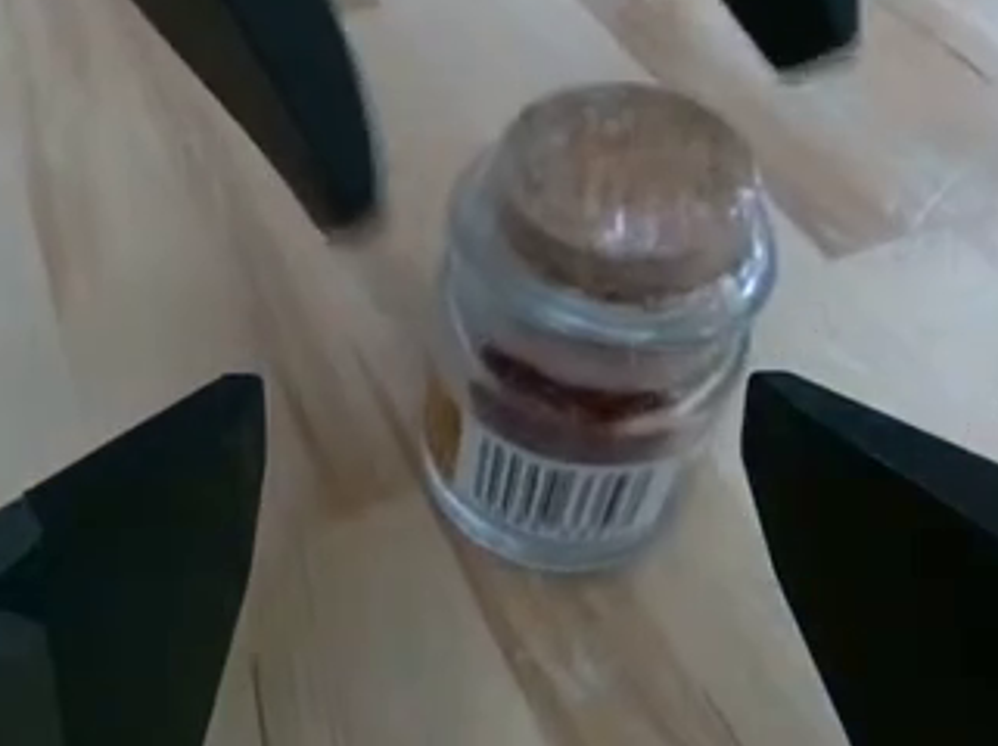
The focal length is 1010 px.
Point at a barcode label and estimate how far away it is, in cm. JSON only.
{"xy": [561, 501], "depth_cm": 12.7}
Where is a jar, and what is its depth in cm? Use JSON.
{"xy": [610, 231], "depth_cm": 10.6}
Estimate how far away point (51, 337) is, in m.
0.169
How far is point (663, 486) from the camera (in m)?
0.131
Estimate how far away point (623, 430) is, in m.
0.115
